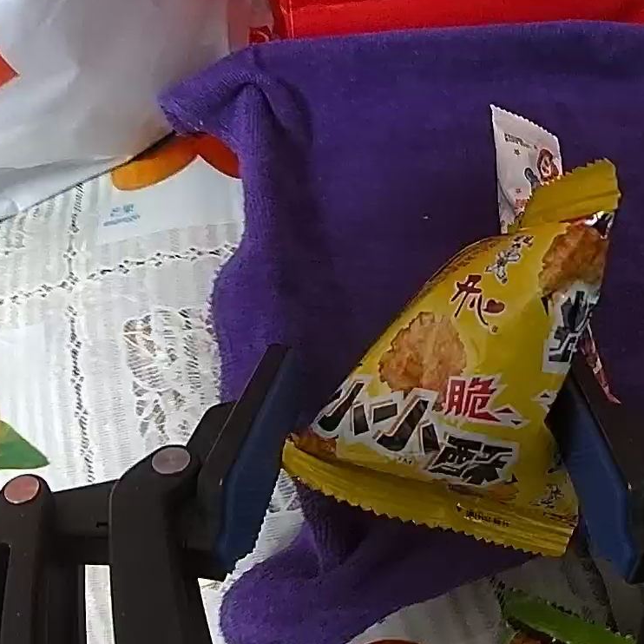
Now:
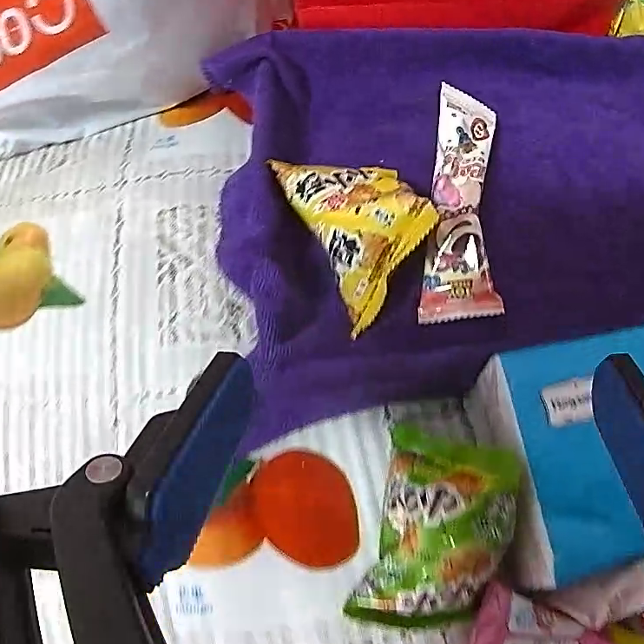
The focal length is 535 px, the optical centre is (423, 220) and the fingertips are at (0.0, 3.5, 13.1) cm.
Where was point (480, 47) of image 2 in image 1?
[530, 49]
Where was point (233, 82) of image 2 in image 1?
[205, 122]
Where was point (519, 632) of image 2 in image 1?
out of view
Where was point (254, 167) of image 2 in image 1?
[252, 240]
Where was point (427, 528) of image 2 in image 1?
out of view
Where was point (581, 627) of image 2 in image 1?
out of view
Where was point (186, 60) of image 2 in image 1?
[137, 98]
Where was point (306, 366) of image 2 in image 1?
[367, 547]
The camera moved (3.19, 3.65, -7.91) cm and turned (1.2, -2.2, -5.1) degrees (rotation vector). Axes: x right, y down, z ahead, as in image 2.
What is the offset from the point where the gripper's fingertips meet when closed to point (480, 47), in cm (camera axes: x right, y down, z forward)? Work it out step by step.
Same point in image 1: (530, 49)
Lens distortion: small
Corrected for the turn = (530, 49) rotated by (-1.2, 2.2, 5.1) degrees = (565, 71)
Disparity in x = 565 - 480 = 85 px
Pixels from centre = 565 - 423 = 142 px
Depth = (focal length * move right - pixels from centre * move ahead) / disparity = (535 * 3.19 - 142 * (-7.91)) / 85 = (1706.65 - (-1123.22)) / 85 = 2829.87 / 85 = 33.3 cm
Right of the camera ≈ 3.7 cm
Down from the camera ≈ -11.2 cm
Offset = (right, down, depth) - fingertips = (3.7, -11.2, 33.3) - (0.0, 3.5, 13.1) = (3.7, -14.7, 20.2) cm
Would closing now pinch that exact spot? no
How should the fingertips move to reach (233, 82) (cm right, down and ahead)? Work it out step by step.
Same point in image 1: (205, 122)
Lens distortion: too large to triangulate
Depth ≈ 28.0 cm
Right of the camera ≈ -10.7 cm
Down from the camera ≈ -7.8 cm
Offset = (right, down, depth) - fingertips = (-10.7, -7.8, 28.0) - (0.0, 3.5, 13.1) = (-10.7, -11.3, 14.9) cm
Would closing now pinch that exact spot? no
